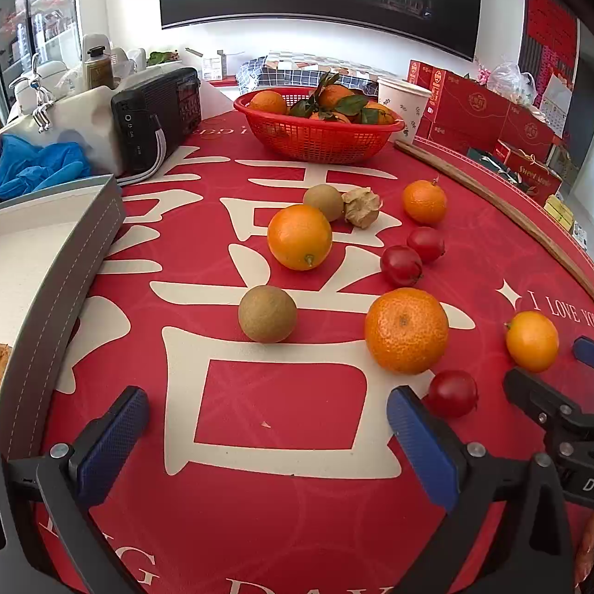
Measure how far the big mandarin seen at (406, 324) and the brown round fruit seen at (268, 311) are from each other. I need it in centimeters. approximately 5.6 cm
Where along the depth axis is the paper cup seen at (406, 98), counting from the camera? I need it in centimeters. approximately 23.7 cm
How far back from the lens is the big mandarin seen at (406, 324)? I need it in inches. approximately 4.0 in
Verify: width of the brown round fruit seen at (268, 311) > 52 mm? no
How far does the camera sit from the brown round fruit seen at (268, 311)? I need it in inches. approximately 4.5 in
